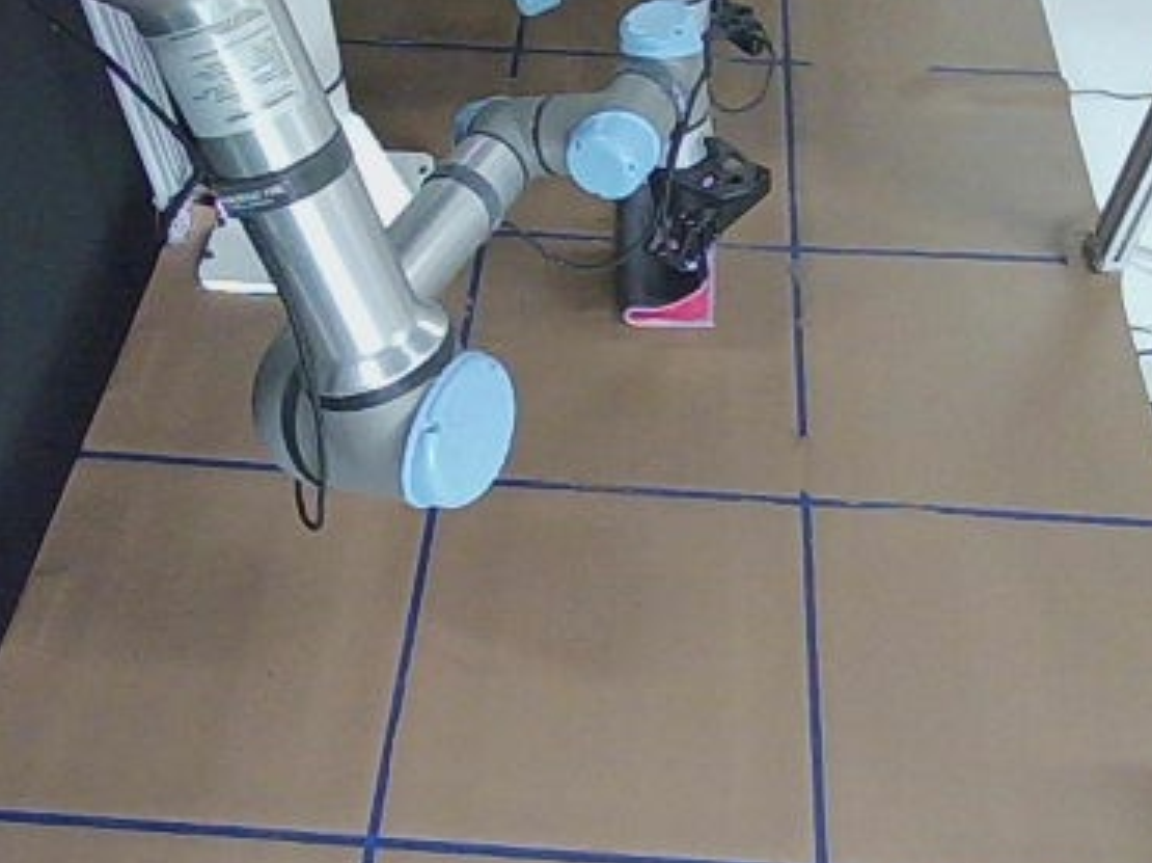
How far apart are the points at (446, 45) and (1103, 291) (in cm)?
99.0
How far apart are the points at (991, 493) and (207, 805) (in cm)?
85.4
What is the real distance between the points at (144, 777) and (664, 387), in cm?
68.5
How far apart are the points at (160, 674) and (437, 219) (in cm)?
51.2
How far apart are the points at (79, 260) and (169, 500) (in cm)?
40.2
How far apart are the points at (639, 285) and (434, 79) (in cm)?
52.1
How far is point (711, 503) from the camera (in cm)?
122.9
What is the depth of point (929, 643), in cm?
113.6
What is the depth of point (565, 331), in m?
1.381
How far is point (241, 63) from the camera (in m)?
0.661
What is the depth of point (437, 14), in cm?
176.3
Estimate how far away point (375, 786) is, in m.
1.050
